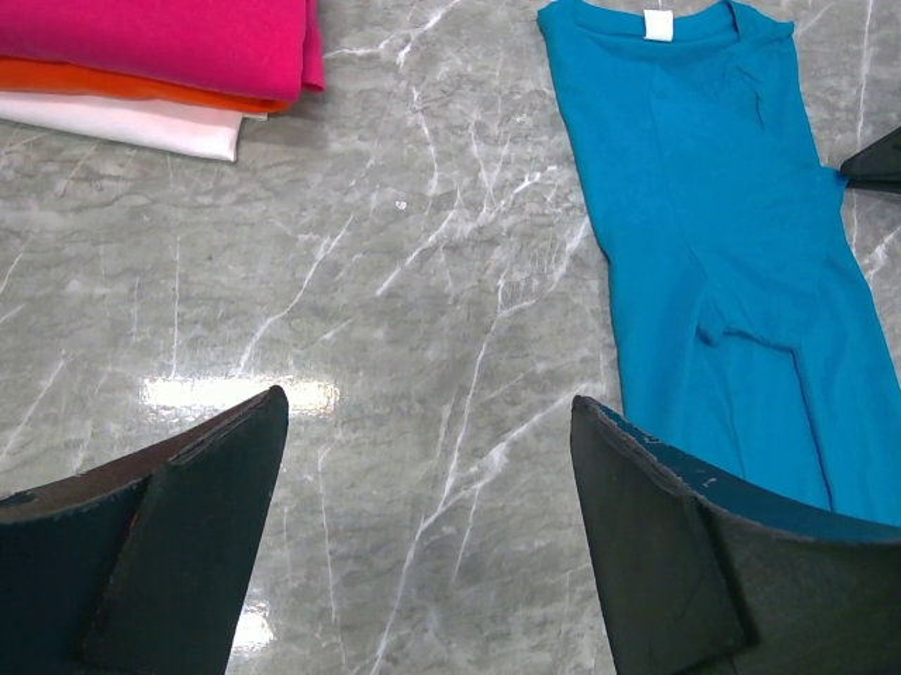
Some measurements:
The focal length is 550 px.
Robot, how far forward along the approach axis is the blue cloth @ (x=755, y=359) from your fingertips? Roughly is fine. 17 cm forward.
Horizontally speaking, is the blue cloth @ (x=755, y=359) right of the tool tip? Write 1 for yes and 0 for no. 1
